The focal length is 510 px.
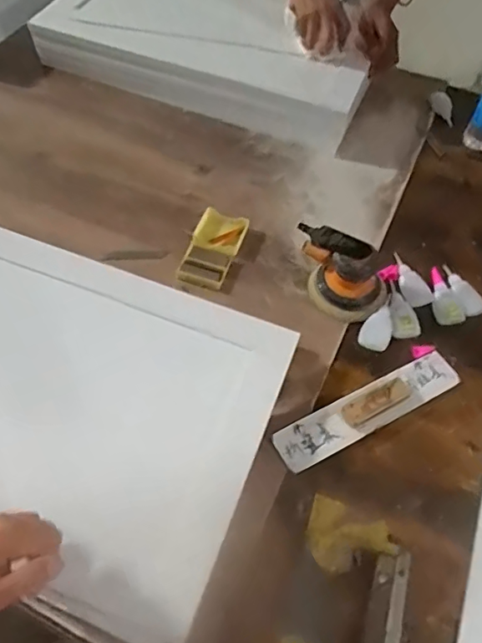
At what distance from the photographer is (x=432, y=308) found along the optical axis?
792mm

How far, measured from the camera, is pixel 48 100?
98.2 centimetres

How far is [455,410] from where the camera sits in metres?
0.704

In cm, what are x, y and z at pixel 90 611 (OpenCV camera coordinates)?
(-15.0, 29.0, 49.7)

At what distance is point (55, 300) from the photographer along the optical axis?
72.8 centimetres

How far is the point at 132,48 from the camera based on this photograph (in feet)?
3.403

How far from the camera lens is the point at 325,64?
1078 millimetres

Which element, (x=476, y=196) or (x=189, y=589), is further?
(x=476, y=196)

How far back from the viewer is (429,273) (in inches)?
33.06

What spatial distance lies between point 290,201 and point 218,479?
0.544 metres

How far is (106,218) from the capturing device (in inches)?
32.95

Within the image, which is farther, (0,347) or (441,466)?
(0,347)

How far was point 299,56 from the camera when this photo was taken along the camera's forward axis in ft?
3.535

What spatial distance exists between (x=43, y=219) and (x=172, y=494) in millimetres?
514

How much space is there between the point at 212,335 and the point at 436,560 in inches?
14.99

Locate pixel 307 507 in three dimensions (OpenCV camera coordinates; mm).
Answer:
(75, 210, 573)

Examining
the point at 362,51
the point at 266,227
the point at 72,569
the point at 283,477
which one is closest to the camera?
the point at 72,569

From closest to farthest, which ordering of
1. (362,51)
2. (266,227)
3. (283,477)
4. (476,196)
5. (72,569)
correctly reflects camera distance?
(72,569), (283,477), (266,227), (476,196), (362,51)

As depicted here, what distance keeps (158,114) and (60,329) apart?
524 millimetres

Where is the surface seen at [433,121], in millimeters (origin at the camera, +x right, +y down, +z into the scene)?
(419, -434, 1128)

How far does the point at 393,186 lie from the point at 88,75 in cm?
64.2

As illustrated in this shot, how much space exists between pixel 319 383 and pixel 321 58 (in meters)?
0.735

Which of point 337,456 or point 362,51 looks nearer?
point 337,456
